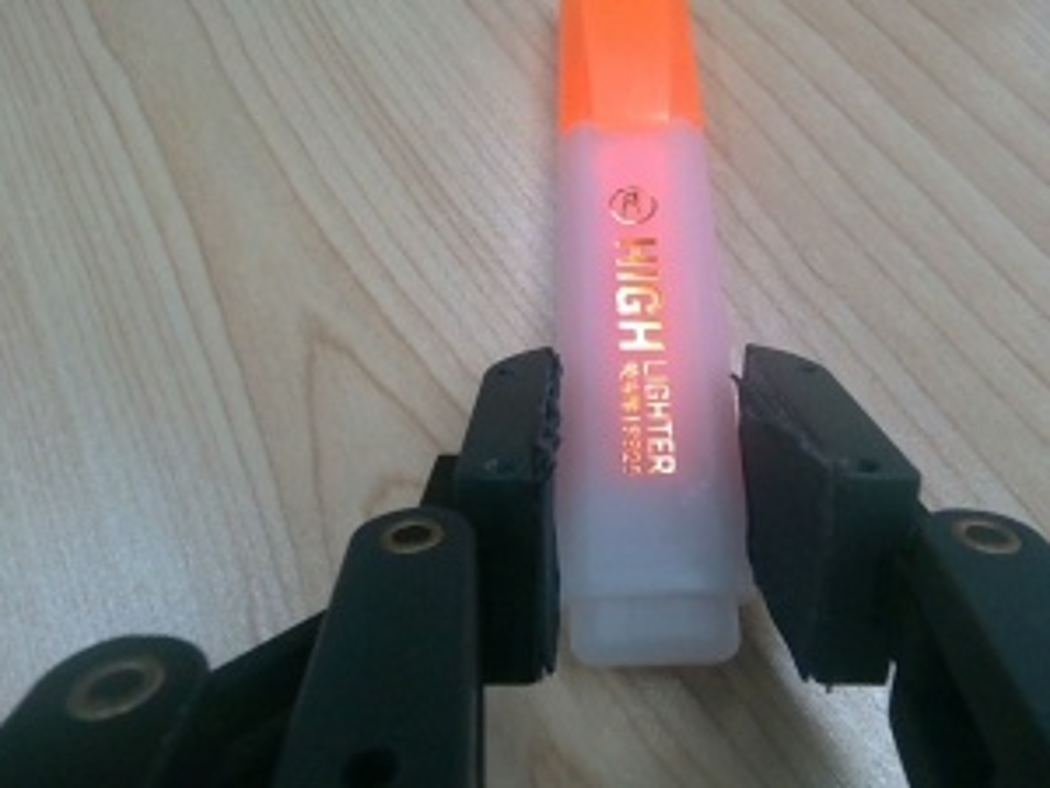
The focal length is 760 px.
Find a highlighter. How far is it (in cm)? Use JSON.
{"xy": [649, 485], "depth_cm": 8.4}
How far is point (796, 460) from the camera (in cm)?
7.4
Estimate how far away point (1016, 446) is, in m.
0.112
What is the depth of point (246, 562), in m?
0.108
